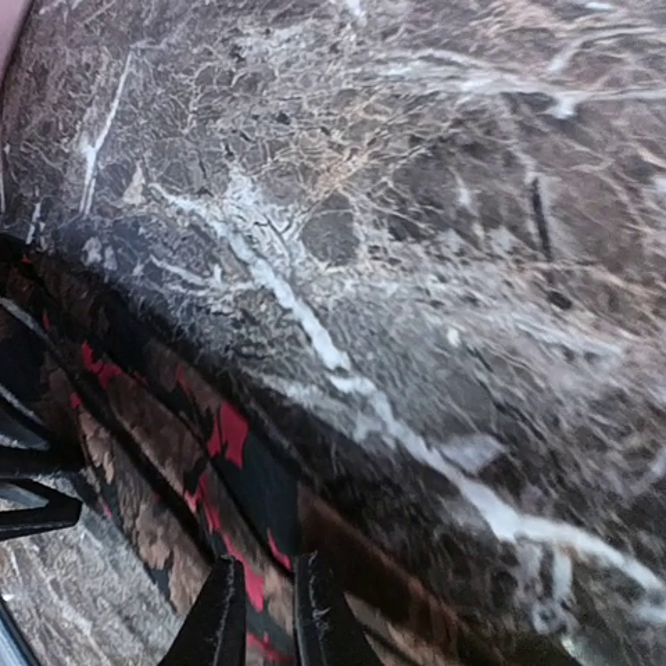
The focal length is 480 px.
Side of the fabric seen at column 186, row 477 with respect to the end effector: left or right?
Left.
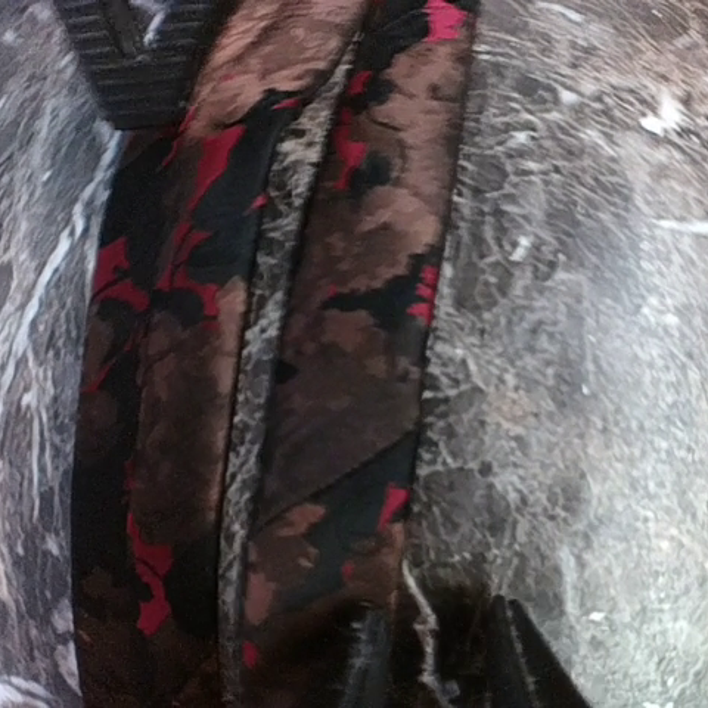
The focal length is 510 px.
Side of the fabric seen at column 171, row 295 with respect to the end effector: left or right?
Left.
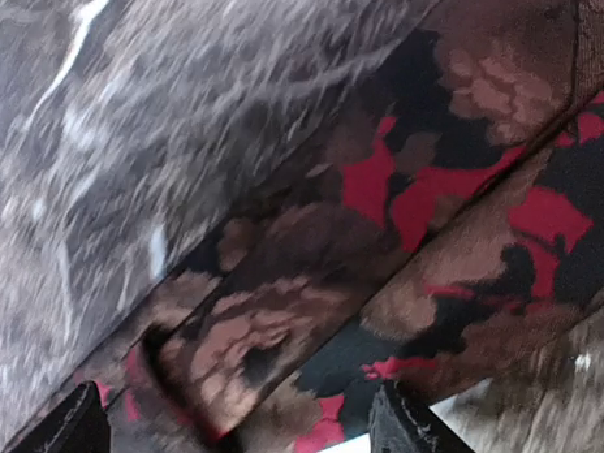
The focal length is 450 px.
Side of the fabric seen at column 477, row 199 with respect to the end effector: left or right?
Right.
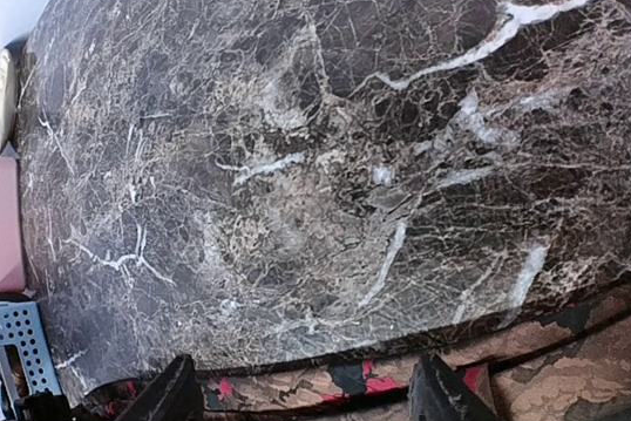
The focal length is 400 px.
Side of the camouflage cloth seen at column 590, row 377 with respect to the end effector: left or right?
Right.
